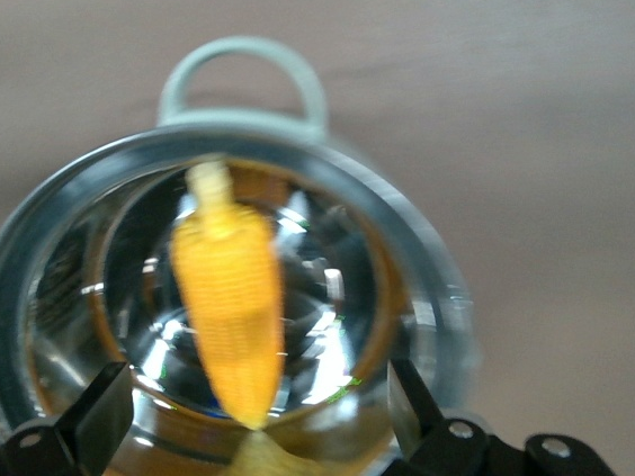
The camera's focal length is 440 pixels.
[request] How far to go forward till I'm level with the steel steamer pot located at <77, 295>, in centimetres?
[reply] 9.6
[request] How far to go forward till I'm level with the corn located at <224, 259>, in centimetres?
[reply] 7.2
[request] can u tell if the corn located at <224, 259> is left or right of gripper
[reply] left
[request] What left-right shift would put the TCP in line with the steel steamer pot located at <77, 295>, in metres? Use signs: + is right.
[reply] -0.116
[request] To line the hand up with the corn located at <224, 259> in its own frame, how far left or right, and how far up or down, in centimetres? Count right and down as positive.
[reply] -2.4, -2.4
